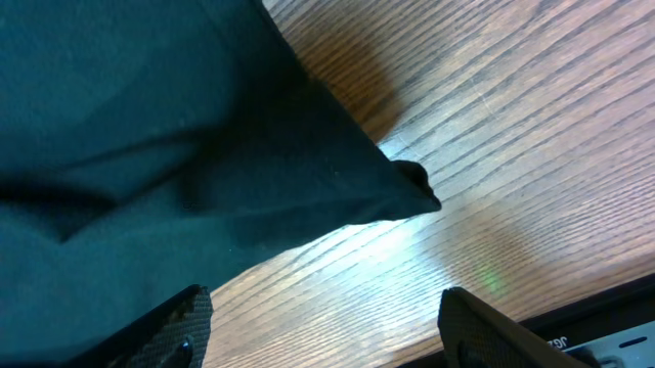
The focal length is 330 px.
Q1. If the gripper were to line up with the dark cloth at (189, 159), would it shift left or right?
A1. left

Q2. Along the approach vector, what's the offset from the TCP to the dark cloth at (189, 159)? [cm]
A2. 8.2 cm

